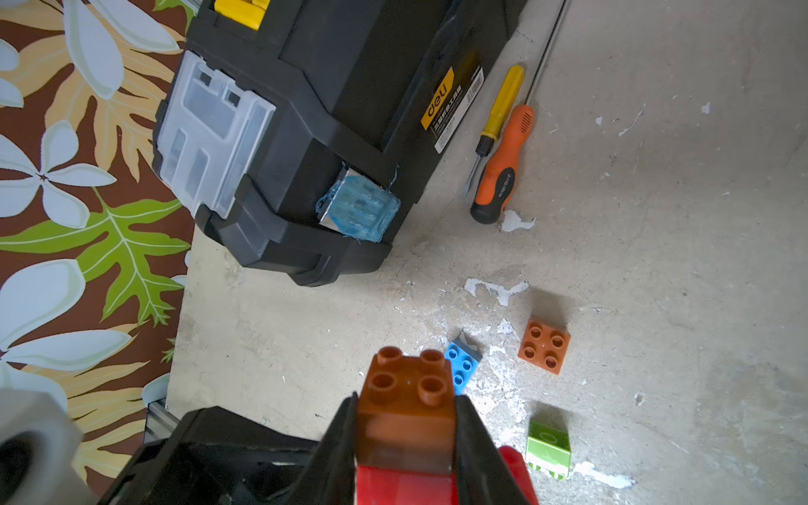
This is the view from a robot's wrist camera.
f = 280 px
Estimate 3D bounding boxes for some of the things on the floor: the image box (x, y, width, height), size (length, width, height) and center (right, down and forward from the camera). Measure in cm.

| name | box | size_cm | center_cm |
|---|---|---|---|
| green toy brick | [525, 421, 46, 59] | [3.8, 3.2, 3.2] | [12.1, 16.0, 24.2] |

